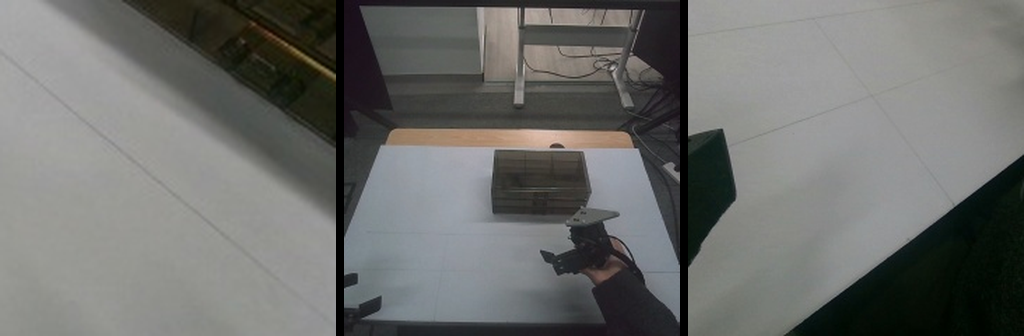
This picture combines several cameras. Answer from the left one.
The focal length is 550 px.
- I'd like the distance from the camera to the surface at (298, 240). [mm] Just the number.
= 212
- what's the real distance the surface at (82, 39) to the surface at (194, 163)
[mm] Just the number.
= 78
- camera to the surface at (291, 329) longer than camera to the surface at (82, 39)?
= no
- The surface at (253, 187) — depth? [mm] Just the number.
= 220
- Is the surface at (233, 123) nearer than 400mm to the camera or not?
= yes
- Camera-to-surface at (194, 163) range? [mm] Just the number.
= 222
